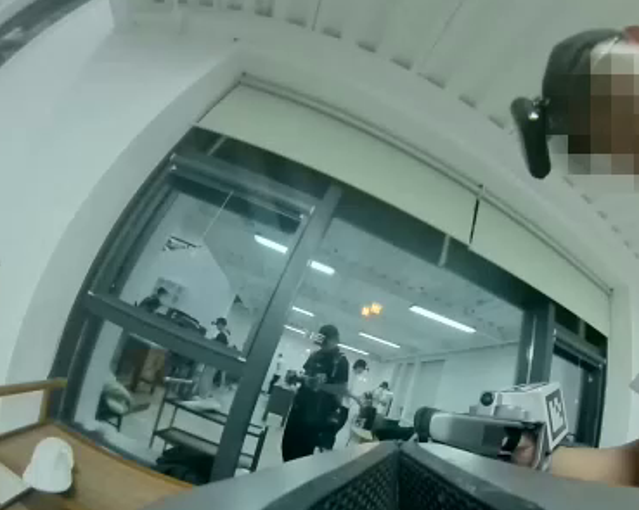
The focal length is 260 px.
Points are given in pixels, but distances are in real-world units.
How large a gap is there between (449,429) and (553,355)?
6.777 feet

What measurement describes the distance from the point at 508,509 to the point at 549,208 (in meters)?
2.055

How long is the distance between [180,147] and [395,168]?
3.973 feet

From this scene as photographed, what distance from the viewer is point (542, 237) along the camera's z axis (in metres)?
1.527

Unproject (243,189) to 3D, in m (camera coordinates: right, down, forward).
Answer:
(-0.393, -0.341, 1.408)

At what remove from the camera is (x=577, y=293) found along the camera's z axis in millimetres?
1419

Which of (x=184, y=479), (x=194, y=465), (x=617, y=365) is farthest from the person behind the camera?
(x=617, y=365)

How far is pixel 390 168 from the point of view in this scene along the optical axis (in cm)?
153.6

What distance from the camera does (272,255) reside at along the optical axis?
1430mm

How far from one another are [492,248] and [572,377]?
1.394m

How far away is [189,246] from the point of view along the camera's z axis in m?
1.405

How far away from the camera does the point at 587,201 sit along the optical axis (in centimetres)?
138.9

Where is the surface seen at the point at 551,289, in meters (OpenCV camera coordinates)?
(1.610, 0.164, 1.379)

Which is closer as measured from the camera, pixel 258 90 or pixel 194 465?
pixel 194 465

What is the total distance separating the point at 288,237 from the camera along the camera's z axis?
1480mm

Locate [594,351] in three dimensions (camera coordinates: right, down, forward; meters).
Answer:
(2.250, 0.691, 1.300)

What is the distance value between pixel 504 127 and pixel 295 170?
4.456 ft

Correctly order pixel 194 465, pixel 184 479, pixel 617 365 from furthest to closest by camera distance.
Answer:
pixel 617 365 → pixel 194 465 → pixel 184 479

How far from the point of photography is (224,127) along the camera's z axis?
4.932 ft

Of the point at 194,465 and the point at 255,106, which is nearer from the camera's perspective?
the point at 194,465

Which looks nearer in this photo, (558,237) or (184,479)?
(184,479)

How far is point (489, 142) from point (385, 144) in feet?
2.178

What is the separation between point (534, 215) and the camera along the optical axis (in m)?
1.491
